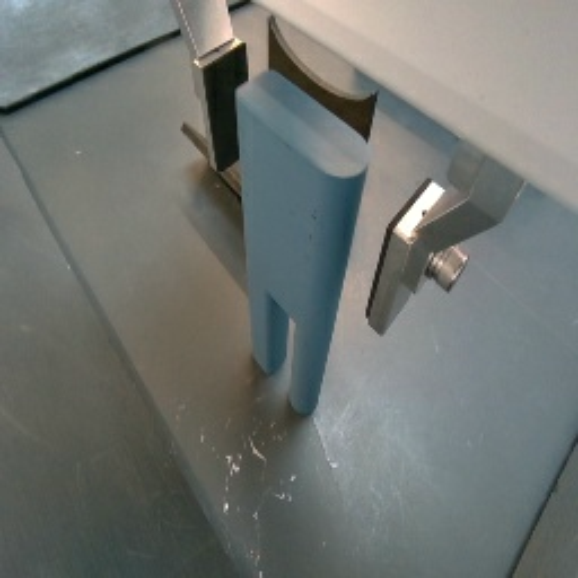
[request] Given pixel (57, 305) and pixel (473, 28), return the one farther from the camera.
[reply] pixel (57, 305)
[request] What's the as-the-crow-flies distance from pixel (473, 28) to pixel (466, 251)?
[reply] 0.262 m
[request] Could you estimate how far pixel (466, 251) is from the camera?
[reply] 0.295 m
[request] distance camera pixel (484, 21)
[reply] 0.062 m
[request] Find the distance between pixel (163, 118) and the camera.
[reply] 0.364 m
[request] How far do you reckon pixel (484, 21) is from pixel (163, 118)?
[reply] 0.356 m
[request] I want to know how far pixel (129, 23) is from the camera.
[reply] 0.409 m
